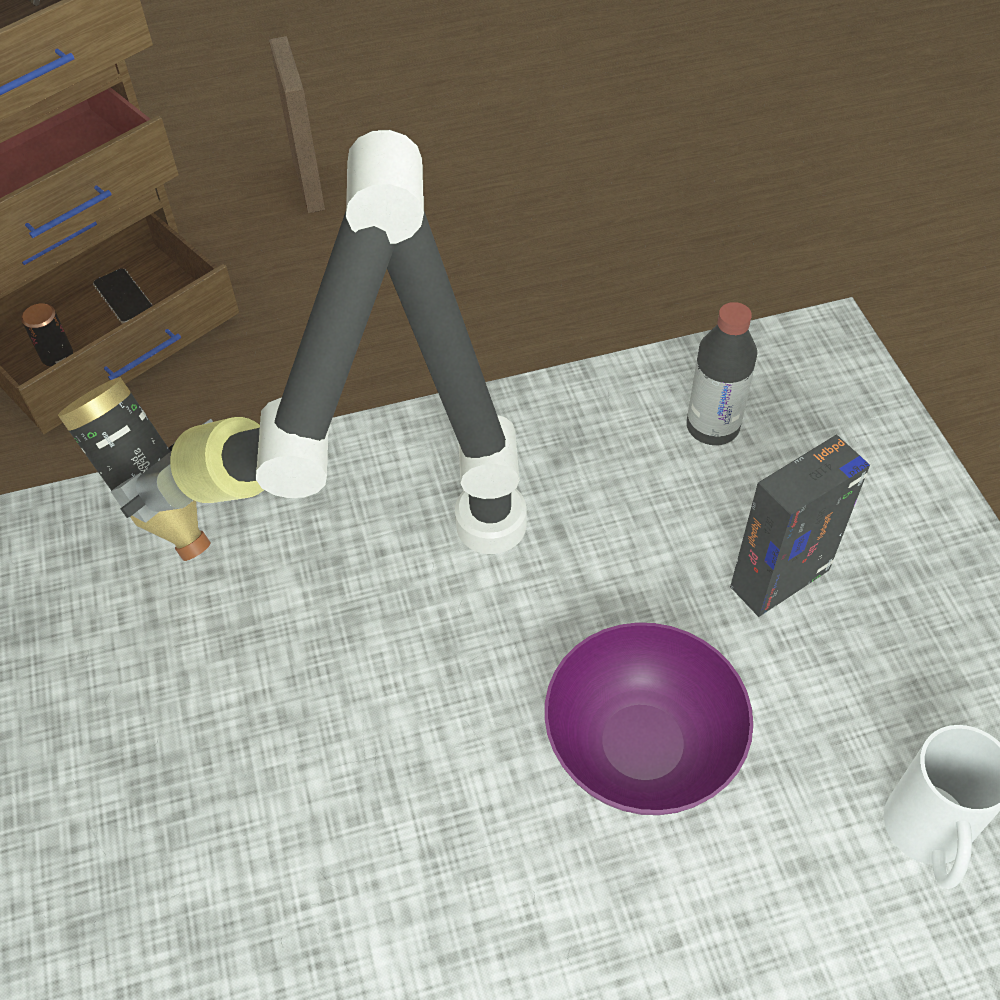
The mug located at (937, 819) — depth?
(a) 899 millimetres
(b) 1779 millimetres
(a) 899 millimetres

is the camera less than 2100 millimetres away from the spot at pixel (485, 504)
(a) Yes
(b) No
(a) Yes

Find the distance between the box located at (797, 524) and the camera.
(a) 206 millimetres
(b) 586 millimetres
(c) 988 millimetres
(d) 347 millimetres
(c) 988 millimetres

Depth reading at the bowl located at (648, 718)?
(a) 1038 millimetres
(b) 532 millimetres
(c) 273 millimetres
(a) 1038 millimetres

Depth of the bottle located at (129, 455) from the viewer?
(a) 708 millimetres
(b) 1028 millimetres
(b) 1028 millimetres

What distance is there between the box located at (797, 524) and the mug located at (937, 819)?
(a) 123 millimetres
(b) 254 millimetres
(b) 254 millimetres

